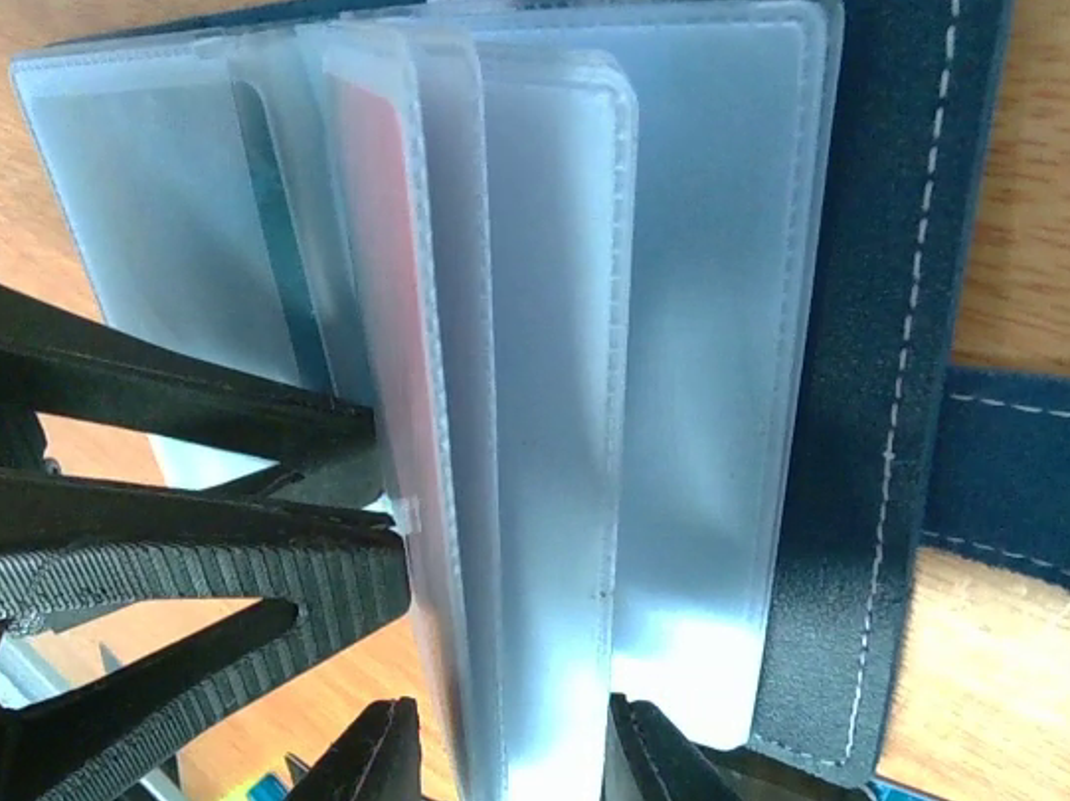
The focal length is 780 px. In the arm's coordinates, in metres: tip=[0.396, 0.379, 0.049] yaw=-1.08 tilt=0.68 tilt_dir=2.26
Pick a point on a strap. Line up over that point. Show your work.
Strap: pixel (1037, 479)
Spot straight below the gripper: (566, 681)
Offset right in the image: about 0.040 m
Offset up in the image: about 0.038 m
Image right, in the arm's axes = (cos(yaw), sin(yaw)) = (cos(-1.08), sin(-1.08)) = (0.471, -0.882)
Image up, in the arm's axes = (-sin(yaw), cos(yaw)) = (0.882, 0.471)
Move = offset right * image right + offset up * image up = 0.040 * (0.471, -0.882) + 0.038 * (0.882, 0.471) = (0.052, -0.017) m
Target = tip + move = (0.396, 0.379) + (0.052, -0.017) = (0.448, 0.362) m
Distance to move = sqrt(0.052^2 + (-0.017)^2) = 0.055 m
Lined up before the move (within 0.02 m)? 0.055 >= 0.02, so no
